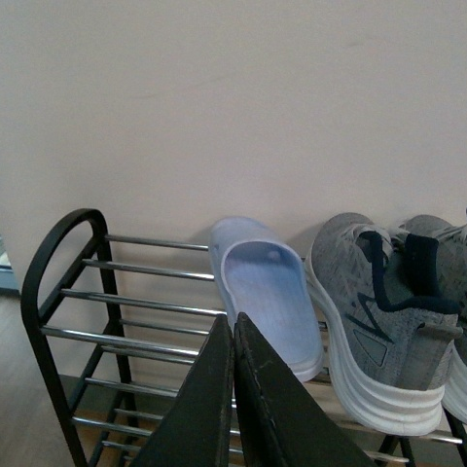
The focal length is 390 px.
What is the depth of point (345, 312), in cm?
32.6
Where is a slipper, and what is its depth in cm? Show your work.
Pixel: (258, 271)
Opposite edges: (226, 310), (306, 288)
Apparent span = √((306 - 226)² + (310 - 288)²) = 83 px
Actual span ≈ 8.6 cm
Depth = focal length · actual span / apparent span = 390 · 8.6 / 83 = 40.4 cm
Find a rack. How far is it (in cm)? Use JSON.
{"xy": [130, 415], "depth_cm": 70.2}
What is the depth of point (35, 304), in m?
0.395
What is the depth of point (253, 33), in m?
0.411
